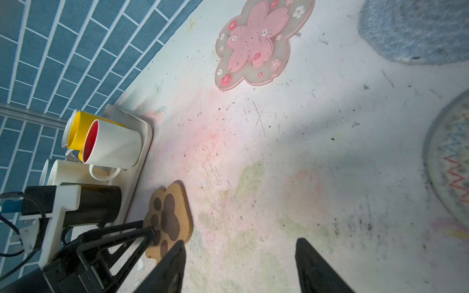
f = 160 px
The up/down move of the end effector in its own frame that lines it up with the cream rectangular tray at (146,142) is 53 millimeters down.
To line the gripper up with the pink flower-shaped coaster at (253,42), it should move 23 millimeters right and 113 millimeters up.
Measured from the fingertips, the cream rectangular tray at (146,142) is 327 millimeters away.
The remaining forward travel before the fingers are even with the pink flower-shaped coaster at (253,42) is 215 millimeters.
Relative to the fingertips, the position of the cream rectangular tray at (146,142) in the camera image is higher.
